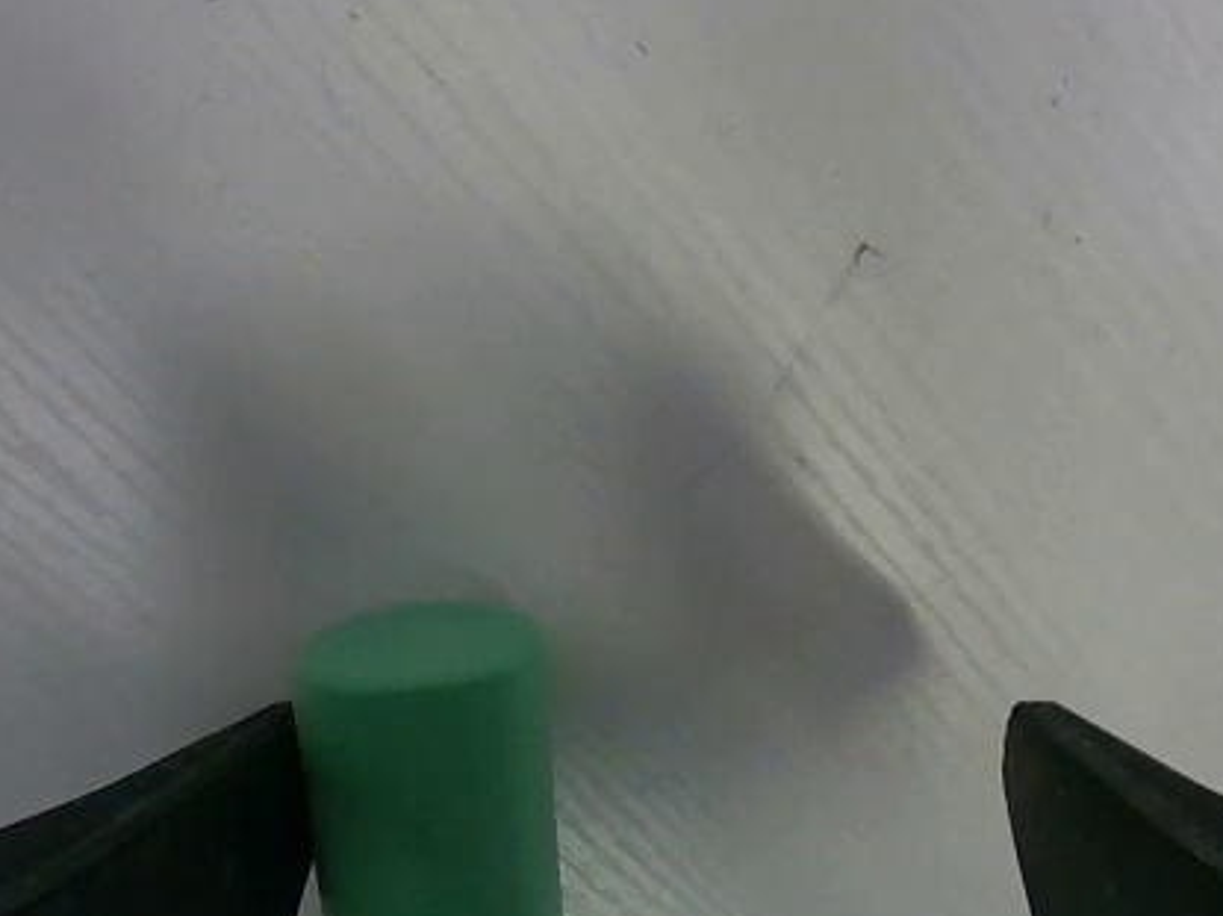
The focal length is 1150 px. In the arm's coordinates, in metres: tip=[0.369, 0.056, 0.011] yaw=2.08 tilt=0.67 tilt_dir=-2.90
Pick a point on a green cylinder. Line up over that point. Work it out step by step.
Green cylinder: at (440, 864)
Spot straight below the gripper: (642, 758)
Error right in the picture ≈ -0.027 m
Error up in the picture ≈ -0.002 m
Picture right, in the arm's axes = (cos(yaw), sin(yaw)) = (cos(2.08), sin(2.08)) = (-0.487, 0.873)
Picture up, in the arm's axes = (-sin(yaw), cos(yaw)) = (-0.873, -0.487)
Move = error right × picture right + error up × picture up = -0.027 × (-0.487, 0.873) + (-0.002) × (-0.873, -0.487) = (0.015, -0.023) m
Target = tip + move = (0.369, 0.056) + (0.015, -0.023) = (0.384, 0.033) m
Distance to move = √(0.015² + (-0.023)²) = 0.027 m
Lined up before the move (within 0.02 m)? 0.027 ≥ 0.02, so no
